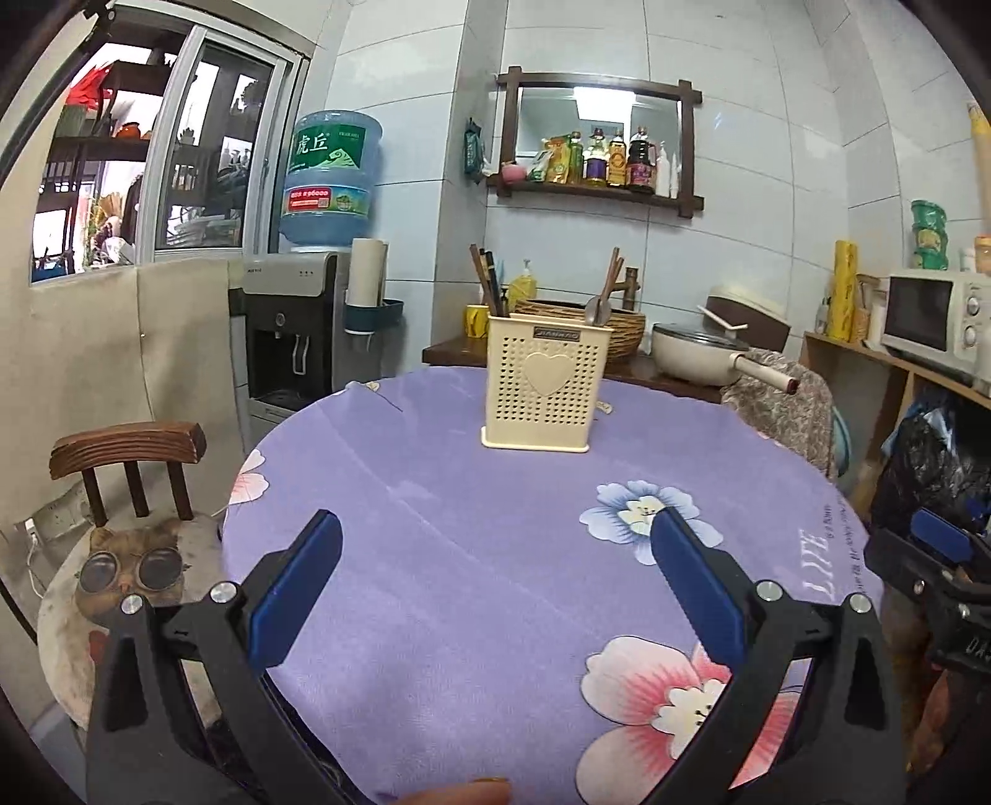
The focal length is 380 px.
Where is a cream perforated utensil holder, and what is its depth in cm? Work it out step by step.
Pixel: (545, 365)
Edge pixels: (487, 380), (597, 387)
Apparent size = sqrt((597 - 487)^2 + (387 - 380)^2) = 110 px
Real size ≈ 12.9 cm
Distance = focal length * real size / apparent size = 380 * 12.9 / 110 = 44.6 cm
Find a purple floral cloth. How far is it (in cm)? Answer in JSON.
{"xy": [480, 588], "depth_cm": 23.5}
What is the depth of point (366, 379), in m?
1.068
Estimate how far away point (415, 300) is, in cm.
105.1
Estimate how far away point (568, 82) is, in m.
1.036
